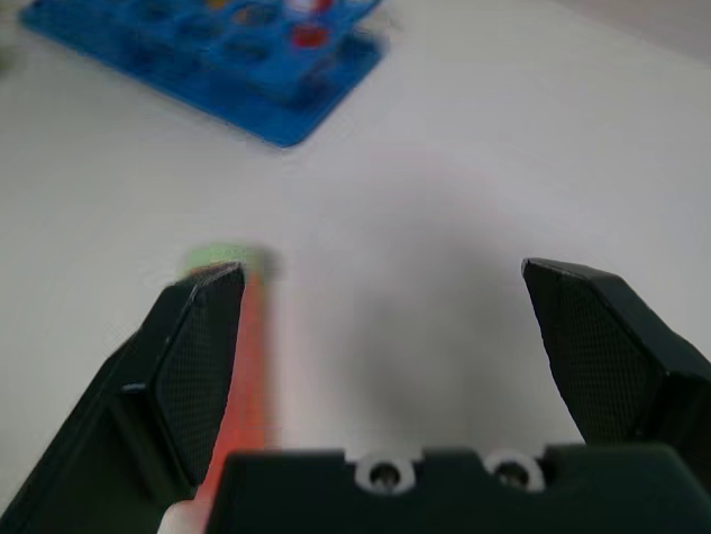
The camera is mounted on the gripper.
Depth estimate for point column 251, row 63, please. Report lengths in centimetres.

Judging by eye, point column 251, row 63 is 23.8 centimetres from the camera.

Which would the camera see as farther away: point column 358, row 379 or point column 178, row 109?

Of point column 358, row 379 and point column 178, row 109, the more remote from the camera is point column 178, row 109.

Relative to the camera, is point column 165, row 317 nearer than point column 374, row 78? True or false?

True

